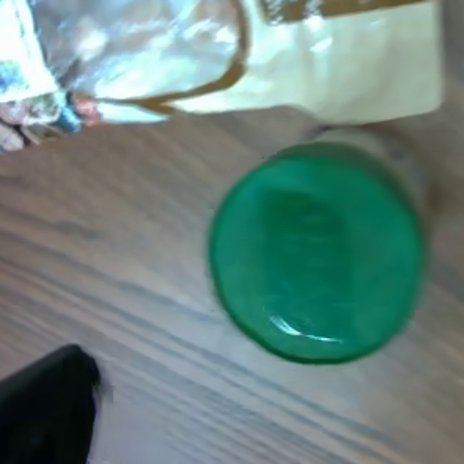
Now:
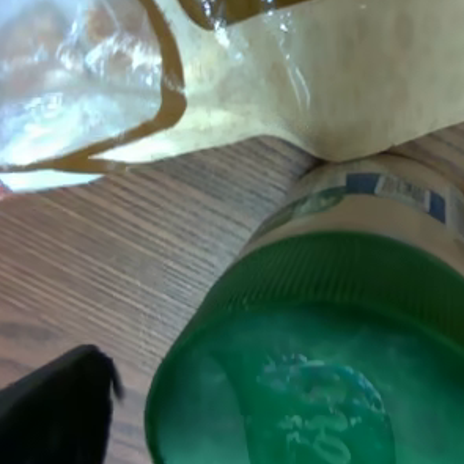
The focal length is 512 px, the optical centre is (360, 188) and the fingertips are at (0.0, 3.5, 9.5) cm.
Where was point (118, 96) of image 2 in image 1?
[197, 61]
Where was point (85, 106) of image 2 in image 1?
[173, 64]
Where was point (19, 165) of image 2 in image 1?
[114, 100]
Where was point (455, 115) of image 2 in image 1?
[419, 107]
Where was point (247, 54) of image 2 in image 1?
[291, 44]
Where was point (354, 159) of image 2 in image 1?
[349, 125]
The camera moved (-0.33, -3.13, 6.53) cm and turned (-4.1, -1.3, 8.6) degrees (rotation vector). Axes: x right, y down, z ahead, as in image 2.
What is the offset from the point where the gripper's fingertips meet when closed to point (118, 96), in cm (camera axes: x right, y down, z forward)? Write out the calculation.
Same point in image 1: (197, 61)
Lens distortion: small
Corrected for the turn = (197, 61) rotated by (4.1, 1.3, -8.6) degrees = (187, 48)
Disparity in x = 187 − 118 = 69 px
Pixels from centre = 187 − 360 = -173 px
Depth = (focal length × move right − pixels from centre × move ahead) ÷ disparity = (512 × (-0.33) − (-173) × 6.53) ÷ 69 = (-168.96 − (-1129.69)) ÷ 69 = 960.73 ÷ 69 = 13.9 cm
Right of the camera = (x − centre x) × depth ÷ focal length = (118 − 360) × 13.9 ÷ 512 = -6.6 cm
Down from the camera = (y − centre y) × depth ÷ focal length = (96 − 188) × 13.9 ÷ 512 = -2.5 cm
From the fingertips = (right, down, depth) − fingertips = (-6.6, -2.5, 13.9) − (0.0, 3.5, 9.5) = (-6.6, -6.0, 4.4) cm
Between the fingers? no
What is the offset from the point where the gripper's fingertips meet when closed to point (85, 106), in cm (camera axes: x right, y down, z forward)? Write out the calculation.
Same point in image 1: (173, 64)
Lens distortion: small
Corrected for the turn = (173, 64) rotated by (4.1, 1.3, -8.6) degrees = (163, 55)
Disparity in x = 163 − 85 = 78 px
Pixels from centre = 163 − 360 = -197 px
Depth = (focal length × move right − pixels from centre × move ahead) ÷ disparity = (512 × (-0.33) − (-197) × 6.53) ÷ 78 = (-168.96 − (-1286.41)) ÷ 78 = 1117.45 ÷ 78 = 14.3 cm
Right of the camera = (x − centre x) × depth ÷ focal length = (85 − 360) × 14.3 ÷ 512 = -7.7 cm
Down from the camera = (y − centre y) × depth ÷ focal length = (106 − 188) × 14.3 ÷ 512 = -2.3 cm
From the fingertips = (right, down, depth) − fingertips = (-7.7, -2.3, 14.3) − (0.0, 3.5, 9.5) = (-7.7, -5.8, 4.8) cm
Between the fingers? no
